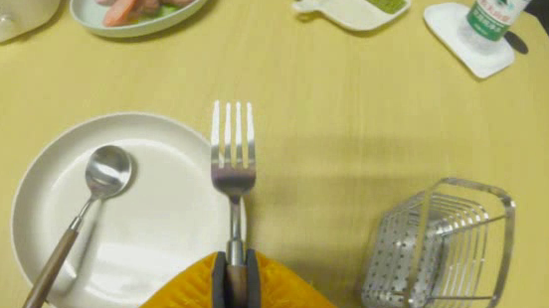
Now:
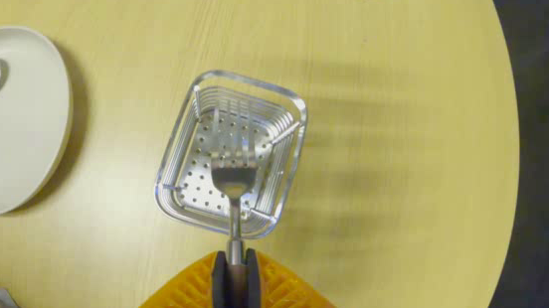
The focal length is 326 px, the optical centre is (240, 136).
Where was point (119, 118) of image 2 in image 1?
[290, 223]
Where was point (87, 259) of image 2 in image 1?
out of view
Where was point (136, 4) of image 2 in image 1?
[283, 94]
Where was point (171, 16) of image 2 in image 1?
[325, 109]
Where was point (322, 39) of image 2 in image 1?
[461, 128]
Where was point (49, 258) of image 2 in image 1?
out of view
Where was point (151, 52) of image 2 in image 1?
[313, 149]
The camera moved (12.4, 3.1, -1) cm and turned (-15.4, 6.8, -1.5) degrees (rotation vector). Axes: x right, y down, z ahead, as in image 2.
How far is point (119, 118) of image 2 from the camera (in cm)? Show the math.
Match in image 1: (290, 223)
Lens distortion: too large to triangulate
Estimated depth: about 29.9 cm
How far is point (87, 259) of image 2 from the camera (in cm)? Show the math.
Match in image 1: out of view, so can't triangulate
Estimated depth: about 27.4 cm
